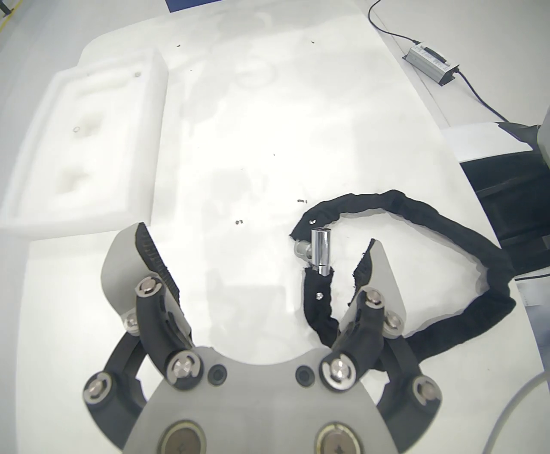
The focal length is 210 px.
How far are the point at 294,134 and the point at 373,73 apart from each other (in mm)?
173

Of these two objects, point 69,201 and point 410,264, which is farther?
point 69,201

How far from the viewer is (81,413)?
0.197m

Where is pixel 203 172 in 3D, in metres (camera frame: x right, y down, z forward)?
(-0.082, -0.079, 0.279)

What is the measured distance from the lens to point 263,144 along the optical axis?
0.929 ft

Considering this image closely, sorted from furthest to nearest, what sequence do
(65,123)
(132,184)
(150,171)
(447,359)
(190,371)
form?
(65,123) > (150,171) > (132,184) > (447,359) > (190,371)

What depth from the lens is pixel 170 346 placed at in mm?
68

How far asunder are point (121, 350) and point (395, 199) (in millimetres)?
258

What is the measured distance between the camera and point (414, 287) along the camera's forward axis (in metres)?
0.208

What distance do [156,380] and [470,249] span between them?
1.151ft

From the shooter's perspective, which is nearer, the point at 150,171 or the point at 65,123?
the point at 150,171

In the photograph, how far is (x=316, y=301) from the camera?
0.640ft

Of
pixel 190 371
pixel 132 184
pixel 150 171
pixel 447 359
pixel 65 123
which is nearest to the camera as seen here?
pixel 190 371

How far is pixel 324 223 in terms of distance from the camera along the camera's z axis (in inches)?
8.98

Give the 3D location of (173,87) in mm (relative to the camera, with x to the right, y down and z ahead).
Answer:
(-153, -245, 340)

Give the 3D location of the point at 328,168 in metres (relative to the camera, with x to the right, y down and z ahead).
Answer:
(0.083, -0.079, 0.262)

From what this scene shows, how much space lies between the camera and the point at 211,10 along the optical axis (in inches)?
16.04

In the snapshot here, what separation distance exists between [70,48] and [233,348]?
258.5 centimetres

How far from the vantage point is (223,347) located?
208 mm

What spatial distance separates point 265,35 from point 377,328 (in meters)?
0.488

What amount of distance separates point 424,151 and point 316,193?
15.6 centimetres

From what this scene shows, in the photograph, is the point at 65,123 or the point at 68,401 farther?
the point at 65,123

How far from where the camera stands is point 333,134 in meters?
0.277
